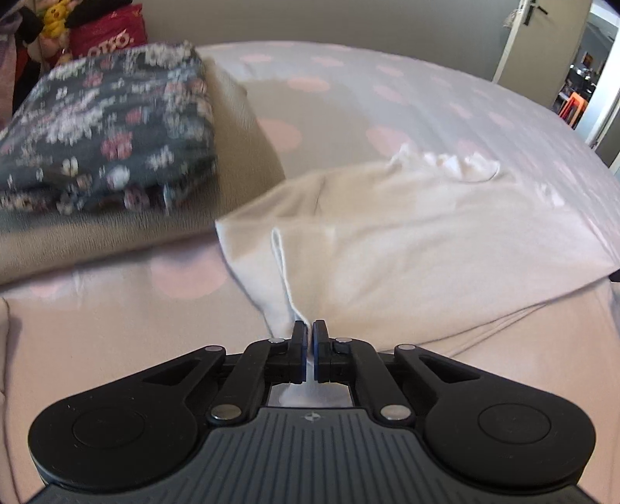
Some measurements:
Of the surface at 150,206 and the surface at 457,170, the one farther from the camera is the surface at 457,170.
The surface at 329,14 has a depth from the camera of 41 inches.
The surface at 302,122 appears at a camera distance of 13 inches.
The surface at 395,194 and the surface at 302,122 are 6 inches apart.
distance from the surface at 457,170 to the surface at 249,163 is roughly 9 inches
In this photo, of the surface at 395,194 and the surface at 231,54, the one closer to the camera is the surface at 395,194.
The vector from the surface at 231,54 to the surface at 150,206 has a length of 21 inches.
